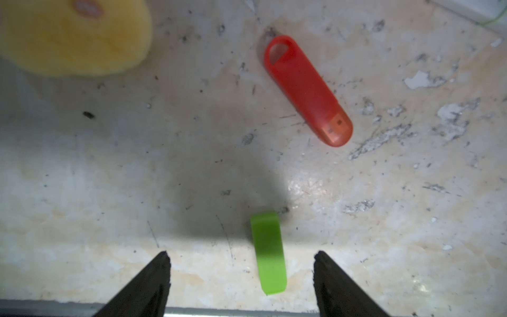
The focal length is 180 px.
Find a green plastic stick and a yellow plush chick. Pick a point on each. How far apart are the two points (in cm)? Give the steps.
Green plastic stick: at (264, 222), depth ≈ 11.2 cm
Yellow plush chick: at (88, 37), depth ≈ 6.7 cm
Gap in the image plane ≈ 10.7 cm
Depth gap = 11.2 - 6.7 = 4.5 cm
Total distance = √(gap in the image plane² + depth gap²) = √(10.7² + 4.5²) = 11.6 cm
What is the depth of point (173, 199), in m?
0.111
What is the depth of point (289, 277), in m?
0.131
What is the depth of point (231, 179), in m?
0.109
